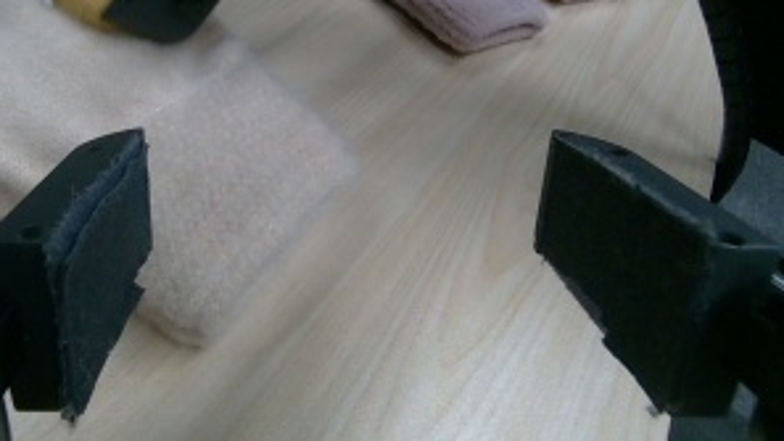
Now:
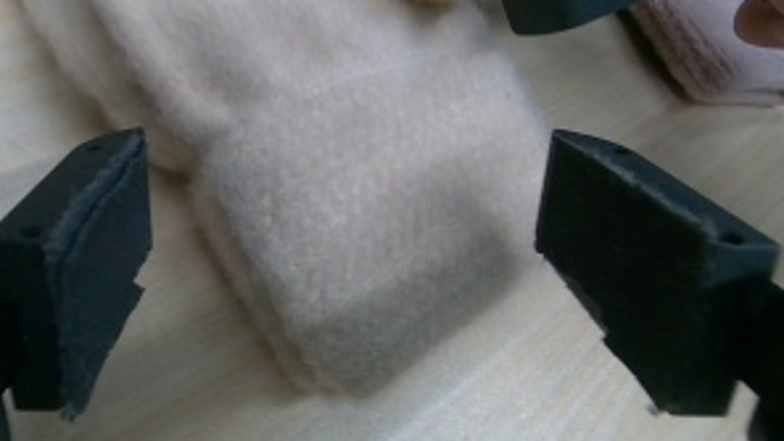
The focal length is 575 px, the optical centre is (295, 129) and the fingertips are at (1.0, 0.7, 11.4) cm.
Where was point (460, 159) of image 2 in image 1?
[236, 147]
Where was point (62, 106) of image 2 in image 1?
out of view
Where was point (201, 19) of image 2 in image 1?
[22, 121]
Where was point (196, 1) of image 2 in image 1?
[14, 110]
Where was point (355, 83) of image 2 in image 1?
[145, 123]
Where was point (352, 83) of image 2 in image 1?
[143, 124]
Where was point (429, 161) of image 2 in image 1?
[212, 156]
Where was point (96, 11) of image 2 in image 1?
out of view
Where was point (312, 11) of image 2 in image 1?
[99, 85]
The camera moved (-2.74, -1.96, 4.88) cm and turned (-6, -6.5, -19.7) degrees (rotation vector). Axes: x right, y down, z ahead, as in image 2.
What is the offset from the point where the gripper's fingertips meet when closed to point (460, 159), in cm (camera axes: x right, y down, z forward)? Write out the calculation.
Match in image 1: (236, 147)
Lens distortion: small
Corrected for the turn = (236, 147) rotated by (6, 6.5, 19.7) degrees = (308, 78)
Parallax in x = 308 - 460 = -152 px
Pixels from centre = 308 - 295 = 13 px
Depth = (focal length * move right - pixels from centre * move ahead) / parallax = (575 * (-2.74) - 13 * 4.88) / (-152) = (-1575.5 - 63.44) / (-152) = -1638.94 / (-152) = 10.8 cm
Right of the camera = (x - centre x) * depth / focal length = (460 - 295) * 10.8 / 575 = 3.1 cm
Down from the camera = (y - centre y) * depth / focal length = (159 - 129) * 10.8 / 575 = 0.6 cm
Offset = (right, down, depth) - fingertips = (3.1, 0.6, 10.8) - (1.0, 0.7, 11.4) = (2.1, -0.1, -0.6) cm
Would closing now pinch that exact spot? maybe
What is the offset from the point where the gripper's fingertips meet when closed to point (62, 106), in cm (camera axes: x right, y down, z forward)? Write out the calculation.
Match in image 1: out of view, so can't triangulate
Estimated depth ≈ 12.8 cm
Right of the camera = (x - centre x) * depth / focal length = (62 - 295) * 12.8 / 575 = -5.2 cm
Down from the camera = (y - centre y) * depth / focal length = (106 - 129) * 12.8 / 575 = -0.5 cm
Offset = (right, down, depth) - fingertips = (-5.2, -0.5, 12.8) - (1.0, 0.7, 11.4) = (-6.2, -1.2, 1.4) cm
Would closing now pinch that exact spot? no
